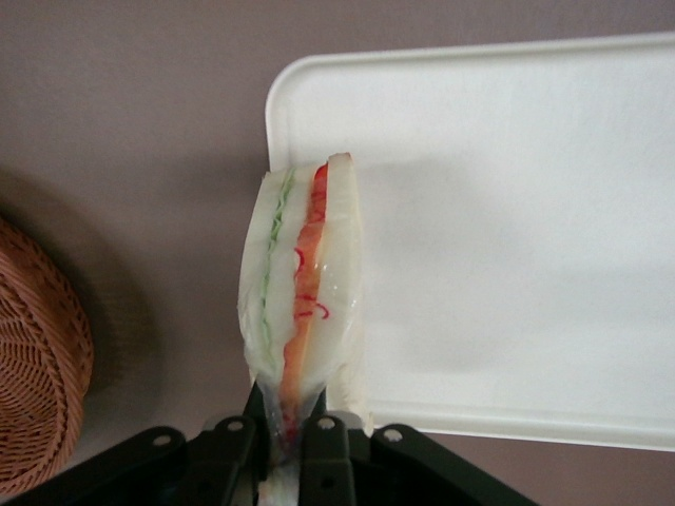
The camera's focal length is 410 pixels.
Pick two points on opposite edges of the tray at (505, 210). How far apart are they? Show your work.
Actual size ~ 27.6 cm
Edges: (470, 46), (470, 434)
Size in the image = 434 - 46 = 388 px
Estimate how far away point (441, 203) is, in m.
0.268
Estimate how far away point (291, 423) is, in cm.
13.0
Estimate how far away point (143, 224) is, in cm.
31.2
